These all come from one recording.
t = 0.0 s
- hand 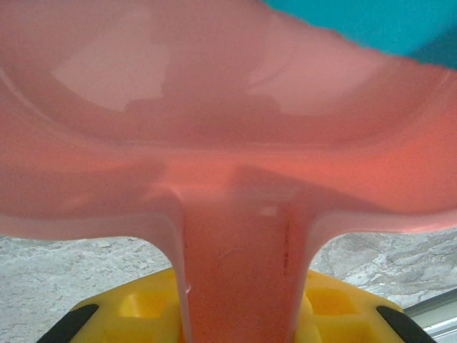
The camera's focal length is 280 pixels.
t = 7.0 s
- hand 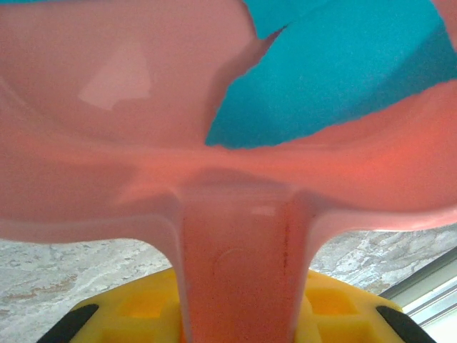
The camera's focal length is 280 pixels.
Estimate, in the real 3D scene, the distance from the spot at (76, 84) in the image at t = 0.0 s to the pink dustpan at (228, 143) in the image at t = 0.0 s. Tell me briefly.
Straight line: 4.4 cm.

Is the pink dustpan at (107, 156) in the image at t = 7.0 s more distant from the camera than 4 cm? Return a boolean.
true

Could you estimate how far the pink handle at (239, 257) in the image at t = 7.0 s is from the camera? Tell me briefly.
I'd estimate 5.8 cm.

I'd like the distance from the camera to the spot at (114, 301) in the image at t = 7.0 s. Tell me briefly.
6.7 cm or so.

